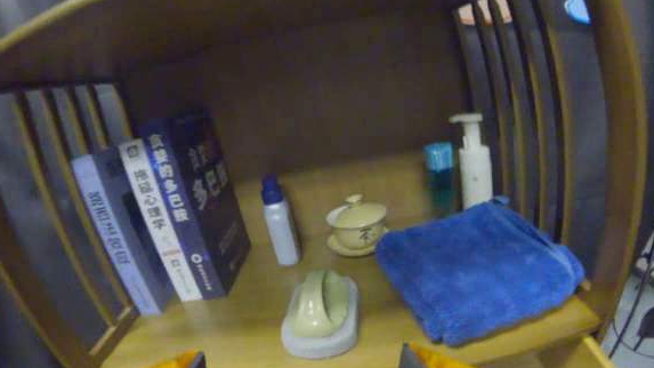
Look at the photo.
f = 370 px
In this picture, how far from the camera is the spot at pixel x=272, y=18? 413 mm
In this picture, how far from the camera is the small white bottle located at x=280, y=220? 489 mm
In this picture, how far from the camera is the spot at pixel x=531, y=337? 278 mm
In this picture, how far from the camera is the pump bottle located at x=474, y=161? 480 mm
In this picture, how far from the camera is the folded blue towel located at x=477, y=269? 327 mm
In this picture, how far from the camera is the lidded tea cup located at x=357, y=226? 473 mm
